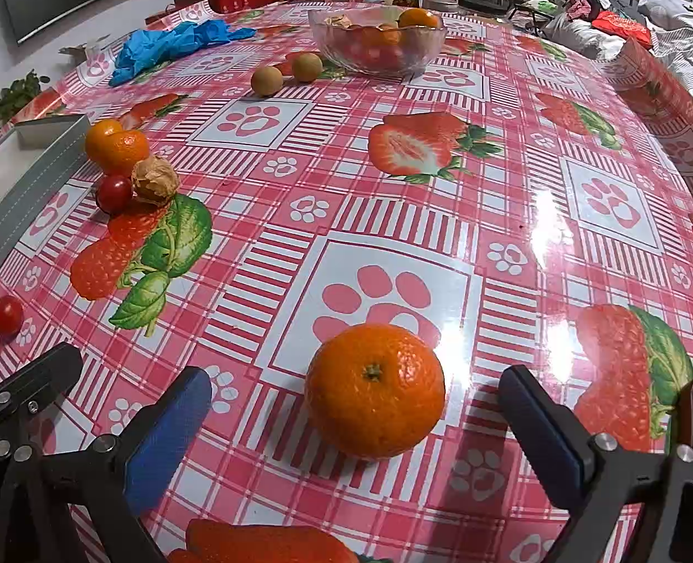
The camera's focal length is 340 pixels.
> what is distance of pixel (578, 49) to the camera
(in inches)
50.4 in from the camera.
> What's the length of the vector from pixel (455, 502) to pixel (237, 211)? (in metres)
Just about 0.157 m.
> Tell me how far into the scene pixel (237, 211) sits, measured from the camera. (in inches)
Estimated at 6.4 in.
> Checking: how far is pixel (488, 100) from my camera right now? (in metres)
0.233 m.
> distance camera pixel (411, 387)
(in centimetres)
I'd say 7.8 cm.
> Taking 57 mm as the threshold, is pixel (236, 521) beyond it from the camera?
yes
